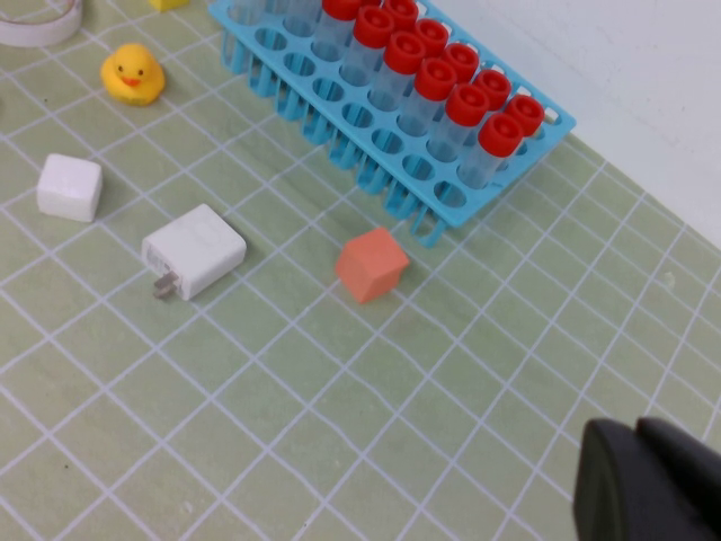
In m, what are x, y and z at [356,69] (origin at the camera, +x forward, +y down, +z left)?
(0.523, -0.161, -0.004)

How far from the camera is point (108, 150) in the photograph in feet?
1.582

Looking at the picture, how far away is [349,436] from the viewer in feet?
1.401

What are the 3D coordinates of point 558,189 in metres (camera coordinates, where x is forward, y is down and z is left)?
(0.611, -0.079, -0.184)

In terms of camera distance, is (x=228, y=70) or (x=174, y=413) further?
(x=228, y=70)

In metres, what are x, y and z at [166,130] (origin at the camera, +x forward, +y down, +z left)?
(0.508, -0.110, 0.138)

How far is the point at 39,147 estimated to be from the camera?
1.530 feet

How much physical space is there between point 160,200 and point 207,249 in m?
0.067

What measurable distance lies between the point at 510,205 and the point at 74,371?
36.7 centimetres

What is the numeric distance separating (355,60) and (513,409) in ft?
0.930

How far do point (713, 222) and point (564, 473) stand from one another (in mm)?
310

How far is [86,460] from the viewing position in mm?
373

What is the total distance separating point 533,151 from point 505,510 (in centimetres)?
28.3

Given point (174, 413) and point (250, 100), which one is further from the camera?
point (250, 100)

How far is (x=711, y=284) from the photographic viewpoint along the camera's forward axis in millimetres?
608

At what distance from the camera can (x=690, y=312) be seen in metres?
0.582

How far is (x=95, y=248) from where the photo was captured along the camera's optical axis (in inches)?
17.29

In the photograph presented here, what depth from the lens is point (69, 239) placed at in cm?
43.7

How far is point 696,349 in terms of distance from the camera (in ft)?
1.841

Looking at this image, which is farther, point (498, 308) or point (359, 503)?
point (498, 308)

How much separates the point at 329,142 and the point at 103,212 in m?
0.188
